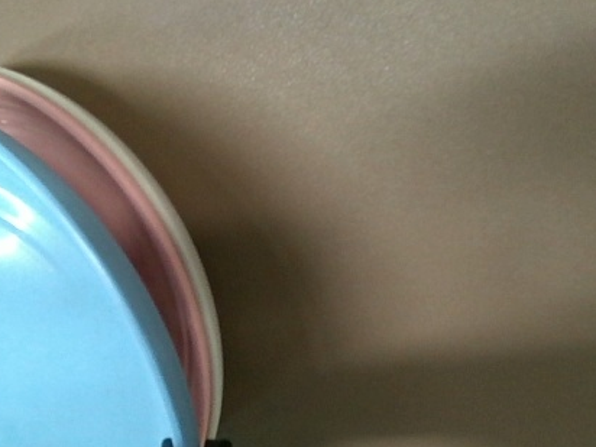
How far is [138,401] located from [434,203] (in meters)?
0.105

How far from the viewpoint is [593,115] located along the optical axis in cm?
14.2

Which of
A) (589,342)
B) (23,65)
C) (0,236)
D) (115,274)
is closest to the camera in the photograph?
(115,274)

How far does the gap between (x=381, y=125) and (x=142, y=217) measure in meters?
0.072

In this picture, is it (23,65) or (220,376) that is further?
(23,65)

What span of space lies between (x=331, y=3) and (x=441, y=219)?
6.4 cm

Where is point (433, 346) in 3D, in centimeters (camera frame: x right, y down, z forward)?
(3.9, 3.6, 16.4)

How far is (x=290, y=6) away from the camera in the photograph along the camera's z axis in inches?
6.21

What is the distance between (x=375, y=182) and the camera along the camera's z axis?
0.528 ft

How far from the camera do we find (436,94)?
0.491 ft

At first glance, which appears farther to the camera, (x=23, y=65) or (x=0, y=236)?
(x=23, y=65)

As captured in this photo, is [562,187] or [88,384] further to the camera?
[88,384]

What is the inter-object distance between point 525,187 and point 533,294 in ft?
0.093

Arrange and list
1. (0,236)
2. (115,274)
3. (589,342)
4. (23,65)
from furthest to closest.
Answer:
1. (23,65)
2. (0,236)
3. (589,342)
4. (115,274)

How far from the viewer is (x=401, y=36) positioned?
0.150 m

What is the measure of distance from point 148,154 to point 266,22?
57 mm

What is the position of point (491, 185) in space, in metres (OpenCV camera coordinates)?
(0.049, -0.009, 0.150)

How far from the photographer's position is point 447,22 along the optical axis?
0.477ft

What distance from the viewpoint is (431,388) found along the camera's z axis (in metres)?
0.167

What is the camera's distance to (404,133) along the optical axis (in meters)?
0.154

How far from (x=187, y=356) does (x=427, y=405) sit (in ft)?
0.241

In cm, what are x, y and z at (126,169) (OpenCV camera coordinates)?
(-5.0, -1.5, 15.9)

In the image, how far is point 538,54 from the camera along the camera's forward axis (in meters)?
0.140
